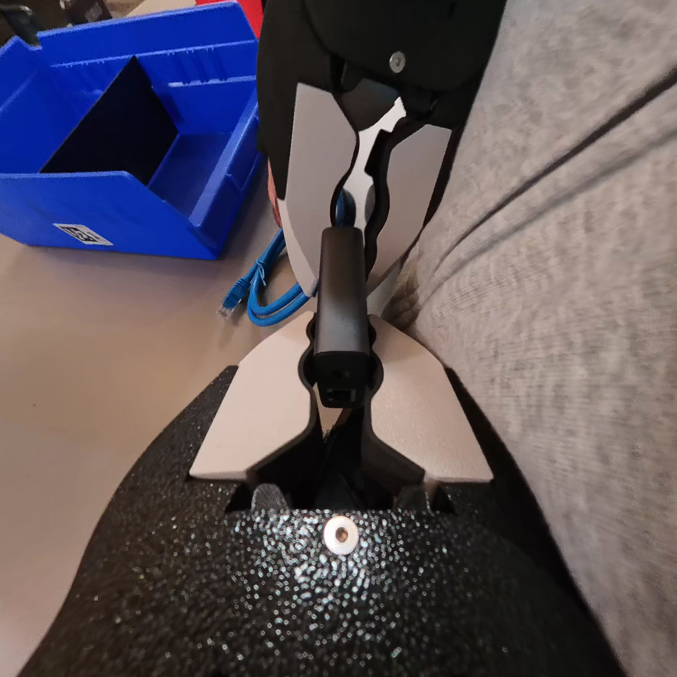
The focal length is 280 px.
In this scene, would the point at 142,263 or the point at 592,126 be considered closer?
the point at 592,126

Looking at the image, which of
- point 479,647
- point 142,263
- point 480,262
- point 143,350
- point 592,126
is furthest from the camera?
point 142,263

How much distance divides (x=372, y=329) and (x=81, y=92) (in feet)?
1.619

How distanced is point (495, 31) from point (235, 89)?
301 millimetres

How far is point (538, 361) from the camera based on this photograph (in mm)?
64

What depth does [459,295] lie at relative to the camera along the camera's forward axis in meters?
0.091

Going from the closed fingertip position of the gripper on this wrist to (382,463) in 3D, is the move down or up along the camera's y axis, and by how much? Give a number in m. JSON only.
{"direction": "down", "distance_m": 0.040}

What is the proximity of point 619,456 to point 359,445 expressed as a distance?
0.148 metres

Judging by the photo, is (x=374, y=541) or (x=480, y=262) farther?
(x=480, y=262)

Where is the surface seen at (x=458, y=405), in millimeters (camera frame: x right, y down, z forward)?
(34, 19, 81)

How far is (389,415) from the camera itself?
7.7 centimetres

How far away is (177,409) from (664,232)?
0.852 ft

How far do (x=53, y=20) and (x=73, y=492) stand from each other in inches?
178.25

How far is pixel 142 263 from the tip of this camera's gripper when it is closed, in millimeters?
256

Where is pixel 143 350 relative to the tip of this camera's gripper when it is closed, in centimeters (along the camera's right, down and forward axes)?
(-17.0, 2.0, 10.3)

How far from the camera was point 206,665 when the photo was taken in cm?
3.7

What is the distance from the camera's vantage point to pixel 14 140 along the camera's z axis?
12.48 inches

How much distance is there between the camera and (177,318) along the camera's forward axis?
0.255m

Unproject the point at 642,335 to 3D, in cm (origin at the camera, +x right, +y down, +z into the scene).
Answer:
(5.1, 0.0, 4.8)

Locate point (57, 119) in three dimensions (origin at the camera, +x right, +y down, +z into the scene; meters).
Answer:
(-0.344, -0.268, 0.348)

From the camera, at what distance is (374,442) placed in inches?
2.77

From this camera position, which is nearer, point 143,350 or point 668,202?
point 668,202

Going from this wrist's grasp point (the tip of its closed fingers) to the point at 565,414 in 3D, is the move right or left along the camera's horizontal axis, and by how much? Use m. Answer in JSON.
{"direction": "right", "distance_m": 0.045}

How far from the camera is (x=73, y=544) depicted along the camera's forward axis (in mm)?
194

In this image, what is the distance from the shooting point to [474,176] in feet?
0.326

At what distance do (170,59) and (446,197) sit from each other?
354 mm

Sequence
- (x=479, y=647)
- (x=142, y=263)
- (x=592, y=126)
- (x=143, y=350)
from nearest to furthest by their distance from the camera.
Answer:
1. (x=479, y=647)
2. (x=592, y=126)
3. (x=143, y=350)
4. (x=142, y=263)
